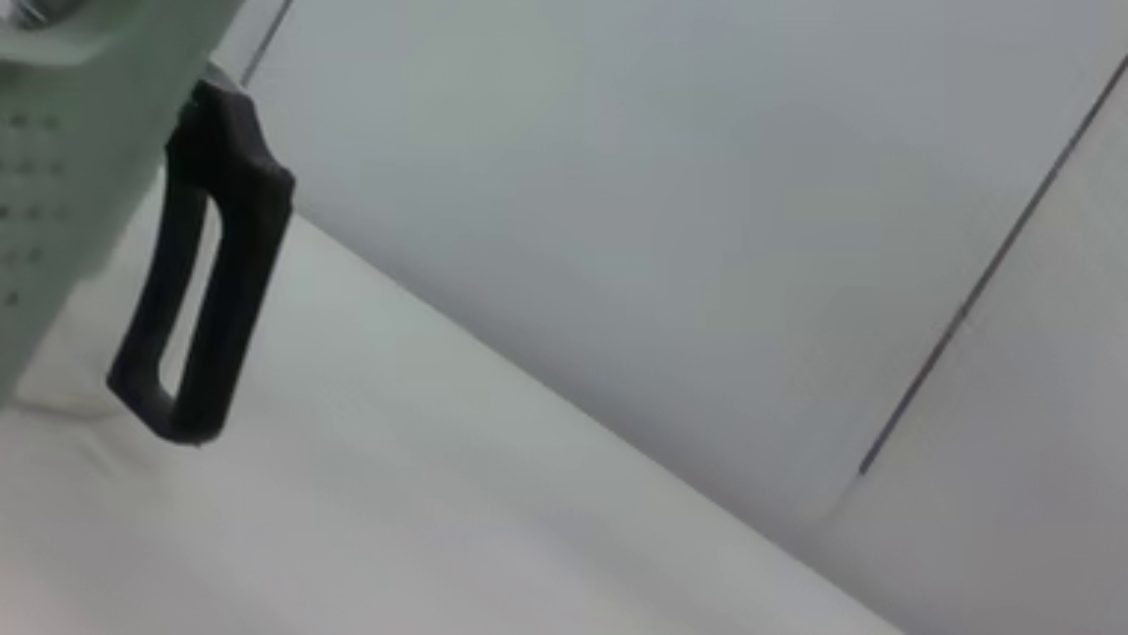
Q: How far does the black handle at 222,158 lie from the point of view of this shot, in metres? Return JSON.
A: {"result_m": 0.548}
